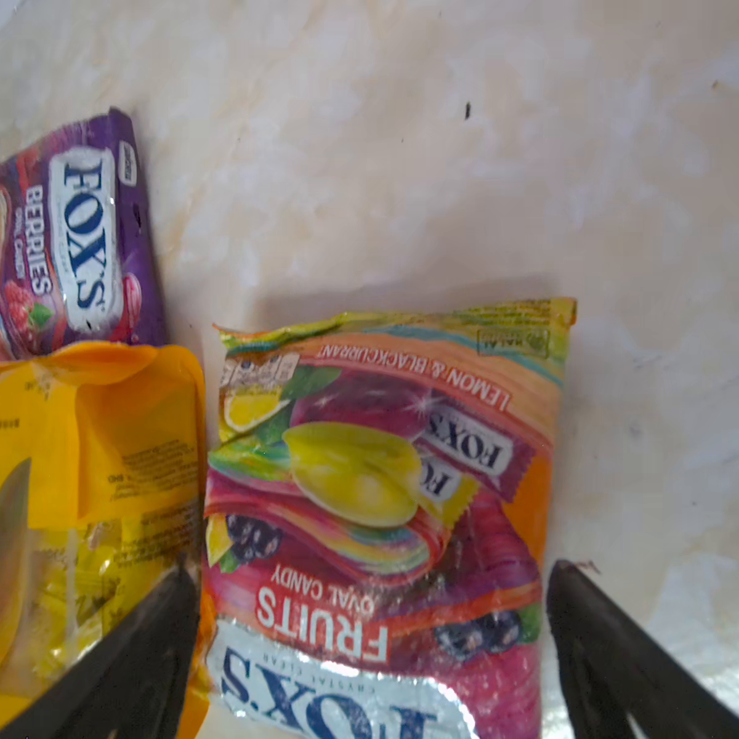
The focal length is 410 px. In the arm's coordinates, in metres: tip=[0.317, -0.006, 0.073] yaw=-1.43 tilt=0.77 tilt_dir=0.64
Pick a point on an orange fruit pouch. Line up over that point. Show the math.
Orange fruit pouch: pixel (380, 473)
Going straight down, the gripper lands at: (405, 555)
Error right in the picture ≈ -0.006 m
Error up in the picture ≈ 0.021 m
Picture right, in the arm's axes = (cos(yaw), sin(yaw)) = (cos(-1.43), sin(-1.43)) = (0.140, -0.990)
Picture up, in the arm's axes = (-sin(yaw), cos(yaw)) = (0.990, 0.140)
Move = error right · picture right + error up · picture up = -0.006 · (0.140, -0.990) + 0.021 · (0.990, 0.140) = (0.020, 0.009) m
Target = tip + move = (0.317, -0.006) + (0.020, 0.009) = (0.337, 0.003) m
Length of the move = √(0.020² + 0.009²) = 0.022 m
Already lined up (within 0.02 m)? 0.022 ≥ 0.02, so no
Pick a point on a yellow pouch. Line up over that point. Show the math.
Yellow pouch: pixel (44, 465)
Going straight down, the gripper lands at: (405, 555)
Error right in the picture ≈ -0.130 m
Error up in the picture ≈ 0.021 m
Picture right, in the arm's axes = (cos(yaw), sin(yaw)) = (cos(-1.43), sin(-1.43)) = (0.140, -0.990)
Picture up, in the arm's axes = (-sin(yaw), cos(yaw)) = (0.990, 0.140)
Move = error right · picture right + error up · picture up = -0.130 · (0.140, -0.990) + 0.021 · (0.990, 0.140) = (0.003, 0.132) m
Target = tip + move = (0.317, -0.006) + (0.003, 0.132) = (0.320, 0.126) m
Length of the move = √(0.003² + 0.132²) = 0.132 m
Already lined up (within 0.02 m)? 0.132 ≥ 0.02, so no
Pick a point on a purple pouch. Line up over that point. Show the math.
Purple pouch: pixel (52, 252)
Going straight down, the gripper lands at: (405, 555)
Error right in the picture ≈ -0.187 m
Error up in the picture ≈ 0.118 m
Picture right, in the arm's axes = (cos(yaw), sin(yaw)) = (cos(-1.43), sin(-1.43)) = (0.140, -0.990)
Picture up, in the arm's axes = (-sin(yaw), cos(yaw)) = (0.990, 0.140)
Move = error right · picture right + error up · picture up = -0.187 · (0.140, -0.990) + 0.118 · (0.990, 0.140) = (0.091, 0.202) m
Target = tip + move = (0.317, -0.006) + (0.091, 0.202) = (0.408, 0.196) m
Length of the move = √(0.091² + 0.202²) = 0.222 m
Already lined up (within 0.02 m)? 0.222 ≥ 0.02, so no
